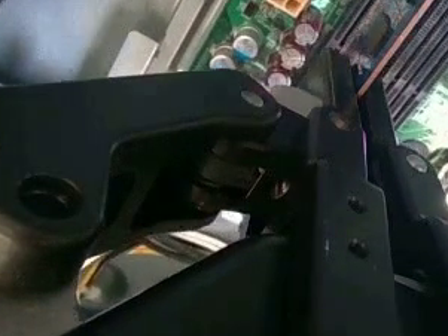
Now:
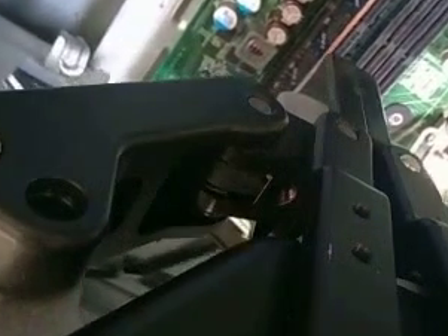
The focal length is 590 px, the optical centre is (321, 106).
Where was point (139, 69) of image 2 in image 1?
hidden
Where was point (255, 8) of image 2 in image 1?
[253, 54]
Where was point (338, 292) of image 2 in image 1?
on the gripper
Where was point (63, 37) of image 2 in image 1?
hidden
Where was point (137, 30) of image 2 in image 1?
hidden
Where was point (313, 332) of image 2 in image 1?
on the gripper
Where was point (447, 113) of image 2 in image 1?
out of view
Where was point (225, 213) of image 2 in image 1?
on the gripper
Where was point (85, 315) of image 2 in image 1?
on the gripper
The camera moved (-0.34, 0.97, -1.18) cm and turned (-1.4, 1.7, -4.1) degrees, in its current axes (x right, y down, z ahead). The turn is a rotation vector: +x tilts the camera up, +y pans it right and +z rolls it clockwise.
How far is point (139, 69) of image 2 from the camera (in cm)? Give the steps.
Same point in image 1: hidden, so can't triangulate
Estimated depth ≈ 21.7 cm
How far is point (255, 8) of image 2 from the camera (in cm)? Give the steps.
Same point in image 1: (253, 54)
Lens distortion: small
With the camera's turn undone = (253, 54) rotated by (1.4, -1.7, 4.1) degrees = (239, 34)
Parallax in y = 34 − 8 = 26 px
Pixels from centre = 34 − 106 = -72 px
Depth = (focal length × move down − pixels from centre × move ahead) ÷ parallax = (590 × 0.97 − (-72) × (-1.18)) ÷ 26 = (572.3 − 84.96) ÷ 26 = 487.34 ÷ 26 = 18.7 cm
